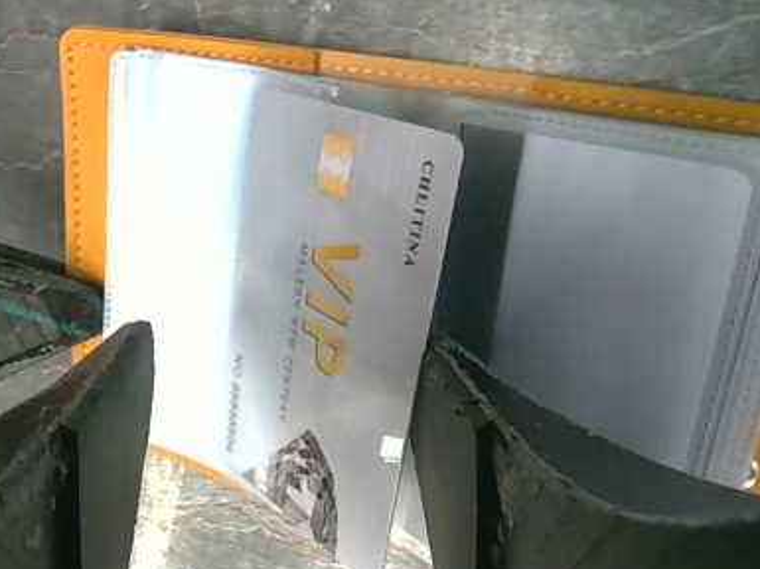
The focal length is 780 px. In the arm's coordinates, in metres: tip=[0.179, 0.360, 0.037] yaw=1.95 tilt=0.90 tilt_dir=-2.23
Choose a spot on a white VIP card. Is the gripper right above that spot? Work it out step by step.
White VIP card: pixel (281, 218)
Going straight down, the gripper lands at: (297, 334)
Offset right in the image ≈ -0.004 m
Offset up in the image ≈ 0.023 m
Image right, in the arm's axes = (cos(yaw), sin(yaw)) = (cos(1.95), sin(1.95)) = (-0.370, 0.929)
Image up, in the arm's axes = (-sin(yaw), cos(yaw)) = (-0.929, -0.370)
Move = offset right · image right + offset up · image up = -0.004 · (-0.370, 0.929) + 0.023 · (-0.929, -0.370) = (-0.020, -0.012) m
Goal = tip + move = (0.179, 0.360) + (-0.020, -0.012) = (0.159, 0.348) m
Length of the move = √((-0.020)² + (-0.012)²) = 0.023 m
Lined up (within 0.02 m)? 0.023 ≥ 0.02, so no
